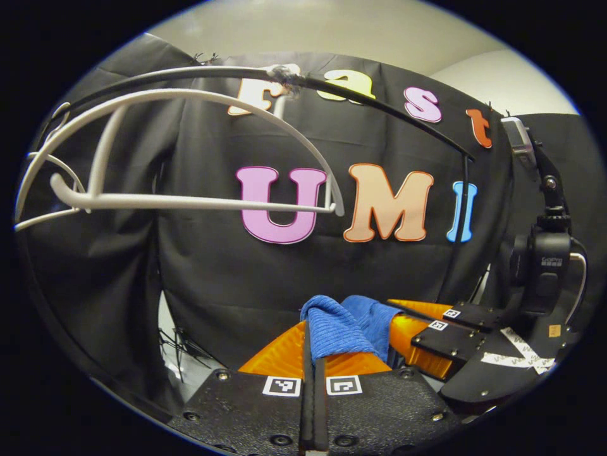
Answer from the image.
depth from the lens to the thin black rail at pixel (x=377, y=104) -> approximately 20.0 centimeters
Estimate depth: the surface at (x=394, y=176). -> approximately 60.9 centimeters
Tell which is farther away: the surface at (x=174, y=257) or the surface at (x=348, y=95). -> the surface at (x=174, y=257)
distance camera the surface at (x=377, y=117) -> approximately 57.8 centimeters
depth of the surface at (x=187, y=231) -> approximately 67.1 centimeters
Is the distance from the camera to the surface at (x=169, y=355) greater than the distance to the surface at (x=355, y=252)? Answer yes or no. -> yes
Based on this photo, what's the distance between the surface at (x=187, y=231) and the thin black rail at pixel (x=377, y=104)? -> approximately 73.2 centimeters
